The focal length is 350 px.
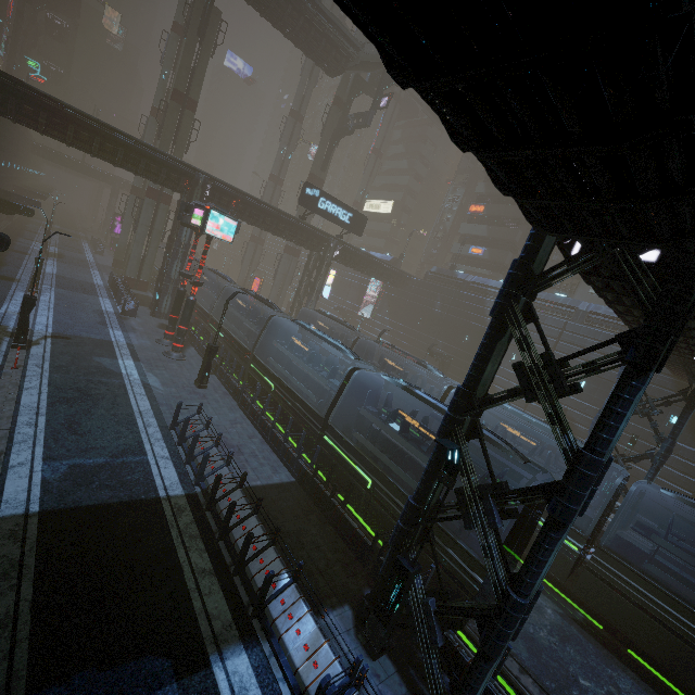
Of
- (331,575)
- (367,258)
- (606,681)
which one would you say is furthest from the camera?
(367,258)

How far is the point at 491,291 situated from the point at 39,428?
1464 inches

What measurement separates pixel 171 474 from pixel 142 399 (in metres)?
5.52

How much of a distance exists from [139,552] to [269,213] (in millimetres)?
27782

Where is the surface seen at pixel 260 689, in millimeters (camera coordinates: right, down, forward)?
(-1720, 6718, 6836)

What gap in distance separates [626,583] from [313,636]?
1200cm

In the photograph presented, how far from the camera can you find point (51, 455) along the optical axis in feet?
34.8

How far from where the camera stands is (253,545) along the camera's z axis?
30.9 feet

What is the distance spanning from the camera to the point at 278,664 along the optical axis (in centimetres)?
731

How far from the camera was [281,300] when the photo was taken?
150 feet

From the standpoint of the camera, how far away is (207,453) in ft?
37.2

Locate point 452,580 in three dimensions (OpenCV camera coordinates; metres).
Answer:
(3.09, 6.88, 10.26)

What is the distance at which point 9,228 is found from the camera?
4281 centimetres

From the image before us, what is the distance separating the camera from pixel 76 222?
7944 centimetres

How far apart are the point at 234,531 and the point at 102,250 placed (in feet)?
173

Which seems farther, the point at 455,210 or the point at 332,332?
the point at 455,210

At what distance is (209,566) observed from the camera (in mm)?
8969

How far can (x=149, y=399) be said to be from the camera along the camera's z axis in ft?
52.2

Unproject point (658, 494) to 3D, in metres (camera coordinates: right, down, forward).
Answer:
(22.33, 10.56, 24.94)

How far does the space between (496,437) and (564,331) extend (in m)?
24.8

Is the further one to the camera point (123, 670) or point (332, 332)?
point (332, 332)

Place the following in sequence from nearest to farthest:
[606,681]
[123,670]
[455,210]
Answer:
1. [123,670]
2. [606,681]
3. [455,210]

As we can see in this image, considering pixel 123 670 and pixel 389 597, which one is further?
pixel 389 597
